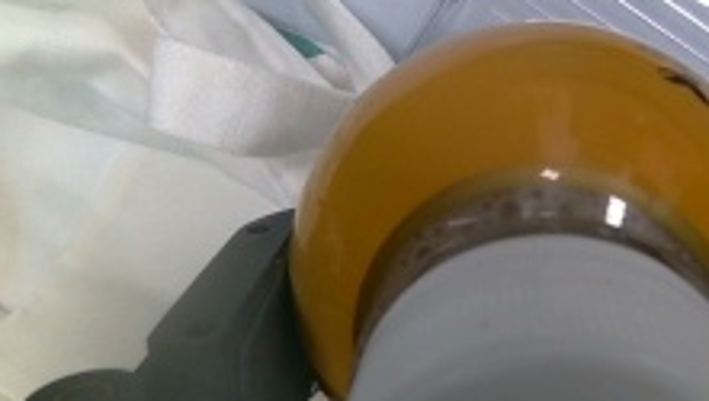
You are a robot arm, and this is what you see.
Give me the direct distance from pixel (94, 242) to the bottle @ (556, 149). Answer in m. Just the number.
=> 0.298
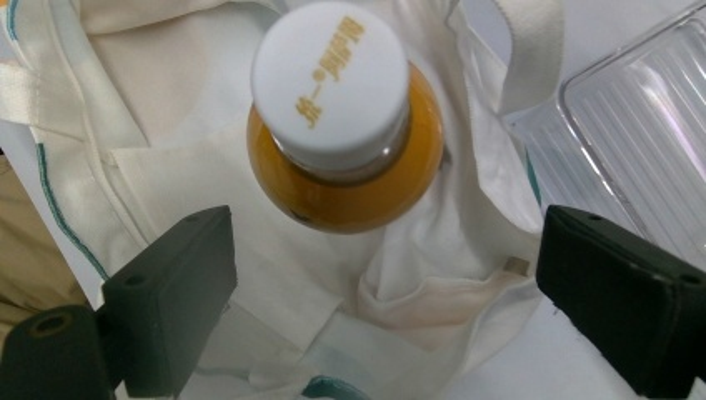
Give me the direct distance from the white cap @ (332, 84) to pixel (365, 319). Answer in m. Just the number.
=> 0.148
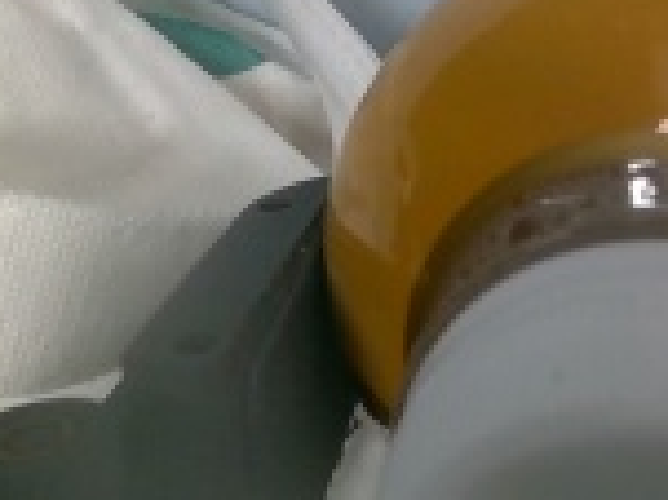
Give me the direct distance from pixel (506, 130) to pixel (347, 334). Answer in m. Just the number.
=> 0.027
